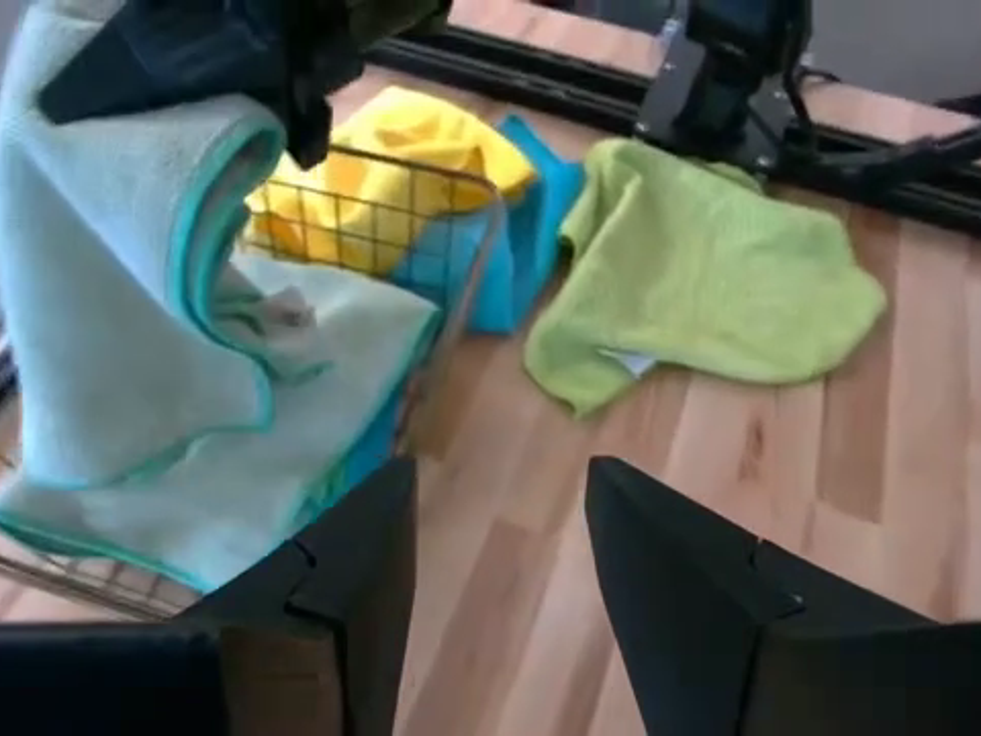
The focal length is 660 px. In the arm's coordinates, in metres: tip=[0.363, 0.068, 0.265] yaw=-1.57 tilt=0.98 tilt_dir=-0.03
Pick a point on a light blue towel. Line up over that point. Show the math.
Light blue towel: pixel (520, 225)
Spot straight below the gripper: (456, 735)
Error right in the image ≈ 0.051 m
Error up in the image ≈ 0.351 m
Image right, in the arm's axes = (cos(yaw), sin(yaw)) = (cos(-1.57), sin(-1.57)) = (0.001, -1.000)
Image up, in the arm's axes = (-sin(yaw), cos(yaw)) = (1.000, 0.001)
Move = error right × image right + error up × image up = 0.051 × (0.001, -1.000) + 0.351 × (1.000, 0.001) = (0.351, -0.051) m
Goal = tip + move = (0.363, 0.068) + (0.351, -0.051) = (0.714, 0.017) m
Length of the move = √(0.351² + (-0.051)²) = 0.355 m
Lined up before the move (within 0.02 m)? 0.355 ≥ 0.02, so no
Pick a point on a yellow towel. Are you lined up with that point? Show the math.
Yellow towel: pixel (387, 174)
Spot straight below the gripper: (456, 735)
Error right in the image ≈ -0.050 m
Error up in the image ≈ 0.344 m
Image right, in the arm's axes = (cos(yaw), sin(yaw)) = (cos(-1.57), sin(-1.57)) = (0.001, -1.000)
Image up, in the arm's axes = (-sin(yaw), cos(yaw)) = (1.000, 0.001)
Move = error right × image right + error up × image up = -0.050 × (0.001, -1.000) + 0.344 × (1.000, 0.001) = (0.344, 0.050) m
Goal = tip + move = (0.363, 0.068) + (0.344, 0.050) = (0.707, 0.118) m
Length of the move = √(0.344² + 0.050²) = 0.348 m
Lined up (within 0.02 m)? 0.348 ≥ 0.02, so no
